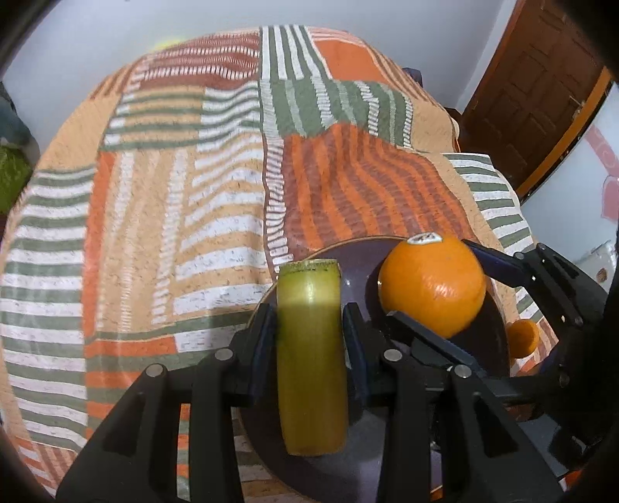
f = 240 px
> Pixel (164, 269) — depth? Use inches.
6.0 inches.
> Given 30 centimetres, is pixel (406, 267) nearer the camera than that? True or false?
True.
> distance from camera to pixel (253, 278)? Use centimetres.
Estimated at 14.8 centimetres.
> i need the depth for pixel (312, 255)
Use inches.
Somewhere near 6.2 inches.
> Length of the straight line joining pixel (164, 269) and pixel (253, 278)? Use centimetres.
7.3 centimetres
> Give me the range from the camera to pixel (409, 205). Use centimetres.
About 19.1 centimetres from the camera.
